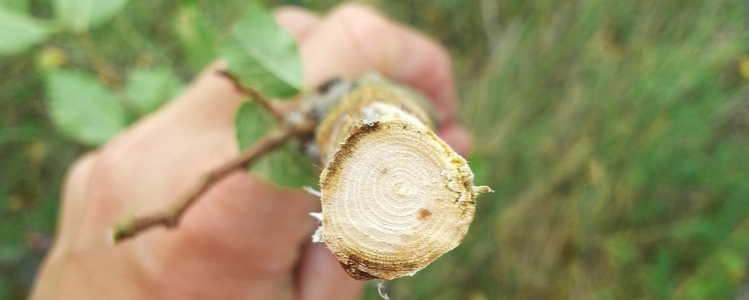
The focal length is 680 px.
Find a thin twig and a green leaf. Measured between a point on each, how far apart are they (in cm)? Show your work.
Thin twig: pixel (207, 183), depth ≈ 14.6 cm
Green leaf: pixel (277, 160), depth ≈ 15.7 cm
Offset in the image plane ≈ 1.4 cm
Depth offset = 15.7 - 14.6 = 1.1 cm
Total distance = √(offset in the image plane² + depth offset²) = √(1.4² + 1.1²) = 1.8 cm
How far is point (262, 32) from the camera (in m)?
0.158
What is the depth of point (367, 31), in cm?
23.5
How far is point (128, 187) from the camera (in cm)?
20.5
